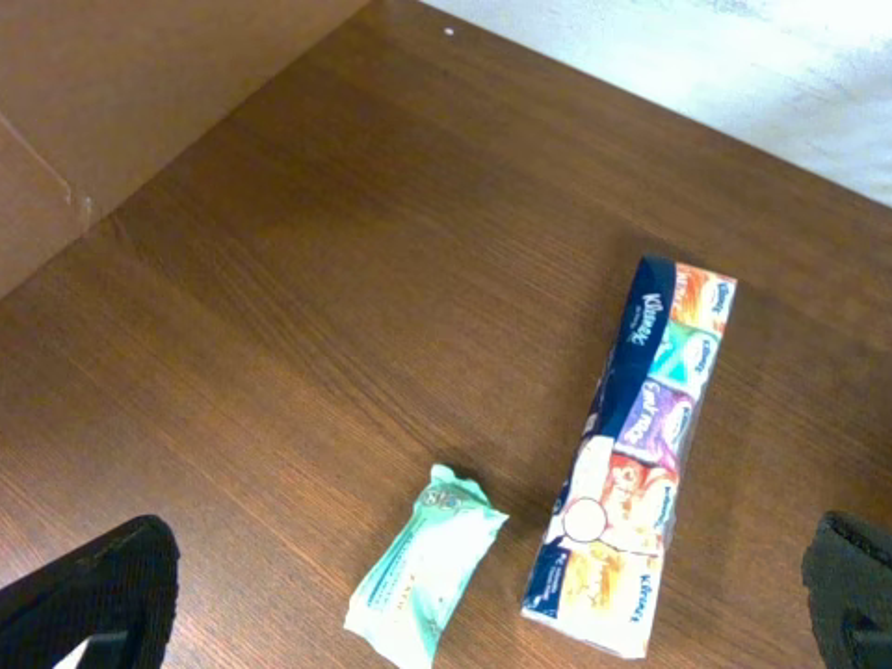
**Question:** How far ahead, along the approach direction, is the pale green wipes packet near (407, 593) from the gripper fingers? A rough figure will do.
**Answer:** approx. 19 centimetres

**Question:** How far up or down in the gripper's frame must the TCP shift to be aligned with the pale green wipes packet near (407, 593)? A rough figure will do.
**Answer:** down 23 centimetres

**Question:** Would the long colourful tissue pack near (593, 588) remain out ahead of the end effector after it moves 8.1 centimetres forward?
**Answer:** yes

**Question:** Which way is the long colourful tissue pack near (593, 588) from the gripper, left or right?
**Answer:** right

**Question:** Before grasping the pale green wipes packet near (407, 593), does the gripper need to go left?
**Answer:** yes

